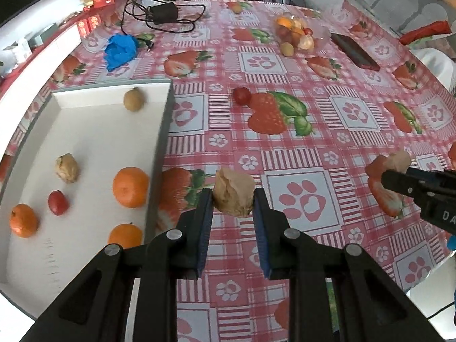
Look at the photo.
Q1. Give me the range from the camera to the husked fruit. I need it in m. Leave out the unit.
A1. 0.105

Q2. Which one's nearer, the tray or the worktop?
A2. tray

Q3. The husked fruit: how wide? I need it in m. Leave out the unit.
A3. 0.022

